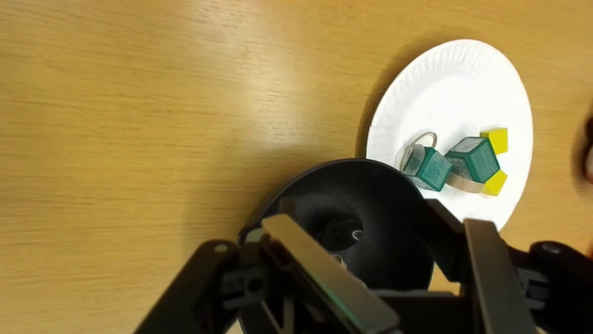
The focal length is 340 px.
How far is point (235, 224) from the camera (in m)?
0.278
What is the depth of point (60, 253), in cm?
23.1
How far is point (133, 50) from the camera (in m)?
0.231
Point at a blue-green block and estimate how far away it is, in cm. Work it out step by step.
Pixel: (472, 159)
Edge pixels: (462, 139), (484, 182)
Apparent size = √((484 − 462)² + (182 − 139)²) = 48 px
Actual size ≈ 4.8 cm
Depth = focal length × actual size ÷ apparent size = 340 × 4.8 ÷ 48 = 34.0 cm
